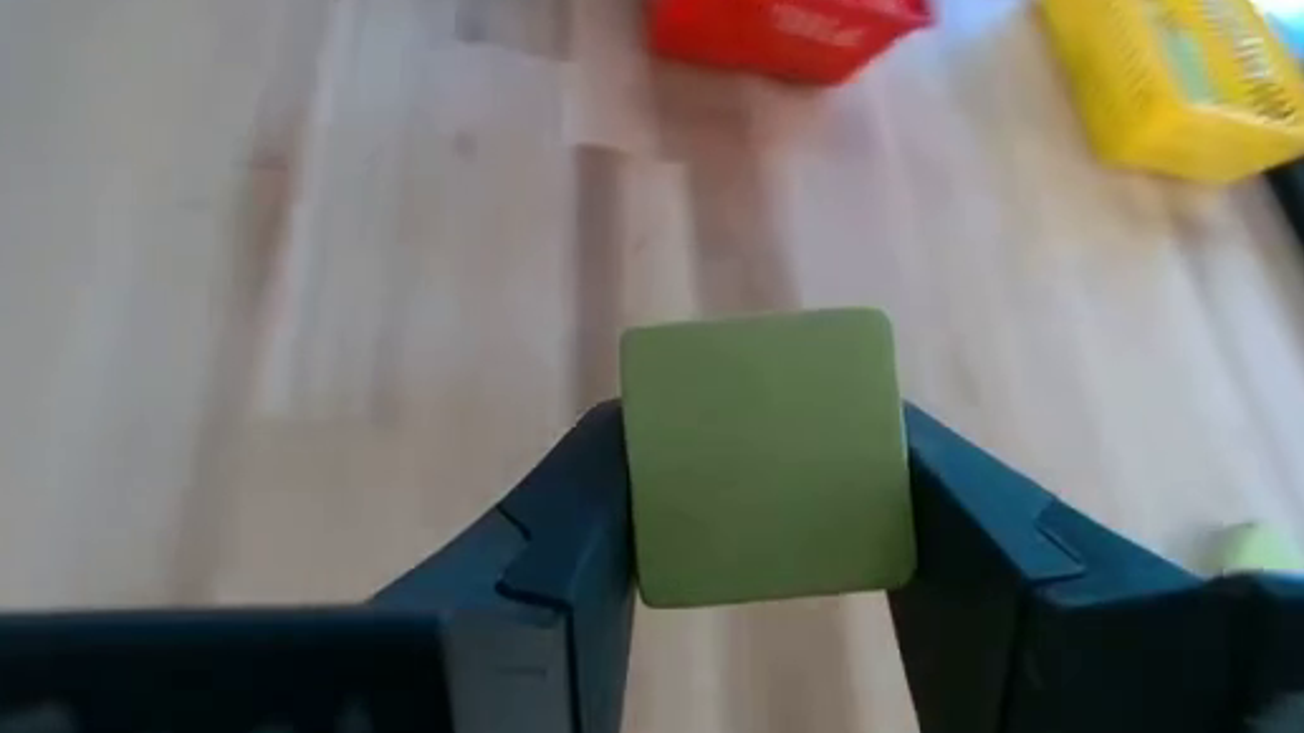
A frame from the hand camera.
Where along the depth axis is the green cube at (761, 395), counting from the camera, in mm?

Roughly 87 millimeters from the viewpoint.

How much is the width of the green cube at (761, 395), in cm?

About 2.9 centimeters, judging by the image.

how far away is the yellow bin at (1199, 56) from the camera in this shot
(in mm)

I'd estimate 468 millimeters.

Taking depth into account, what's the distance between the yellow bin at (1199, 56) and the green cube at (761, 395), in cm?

I get 50.3 centimeters.

